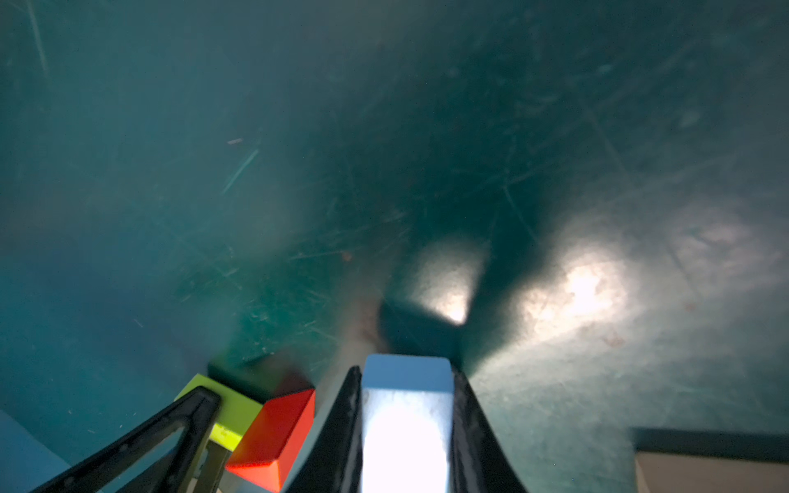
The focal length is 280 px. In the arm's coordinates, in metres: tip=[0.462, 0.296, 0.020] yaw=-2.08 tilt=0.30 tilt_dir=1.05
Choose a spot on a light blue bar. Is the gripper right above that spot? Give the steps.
Light blue bar: at (407, 422)
Going straight down, the gripper lands at: (406, 400)
Offset right in the image ≈ 0.004 m
Offset up in the image ≈ 0.008 m (measured parallel to the ground, though from here the point appears below the landing spot)
Image right, in the arm's axes = (cos(yaw), sin(yaw)) = (cos(-2.08), sin(-2.08)) = (-0.487, -0.873)
Image up, in the arm's axes = (-sin(yaw), cos(yaw)) = (0.873, -0.487)
Move = offset right · image right + offset up · image up = 0.004 · (-0.487, -0.873) + 0.008 · (0.873, -0.487) = (0.005, -0.007) m
Goal = tip + move = (0.462, 0.296) + (0.005, -0.007) = (0.467, 0.289) m
Length of the move = √(0.005² + (-0.007)²) = 0.009 m
Lined up (within 0.02 m)? 0.009 < 0.02, so yes
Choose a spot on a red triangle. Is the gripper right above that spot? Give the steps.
Red triangle: at (274, 435)
Going straight down, the gripper lands at: (406, 400)
Offset right in the image ≈ -0.052 m
Offset up in the image ≈ -0.029 m
Image right, in the arm's axes = (cos(yaw), sin(yaw)) = (cos(-2.08), sin(-2.08)) = (-0.487, -0.873)
Image up, in the arm's axes = (-sin(yaw), cos(yaw)) = (0.873, -0.487)
Move = offset right · image right + offset up · image up = -0.052 · (-0.487, -0.873) + (-0.029) · (0.873, -0.487) = (0.000, 0.060) m
Goal = tip + move = (0.462, 0.296) + (0.000, 0.060) = (0.462, 0.356) m
Length of the move = √(0.000² + 0.060²) = 0.060 m
Lined up (within 0.02 m)? 0.060 ≥ 0.02, so no
